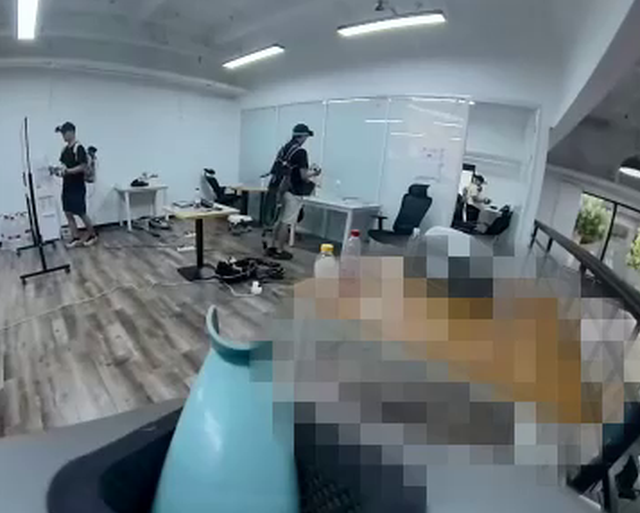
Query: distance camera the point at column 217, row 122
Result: 524.0 centimeters
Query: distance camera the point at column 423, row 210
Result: 357.3 centimeters
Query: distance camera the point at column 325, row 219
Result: 491.2 centimeters
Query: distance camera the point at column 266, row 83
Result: 503.6 centimeters
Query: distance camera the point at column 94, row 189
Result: 354.0 centimeters
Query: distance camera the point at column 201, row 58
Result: 412.3 centimeters
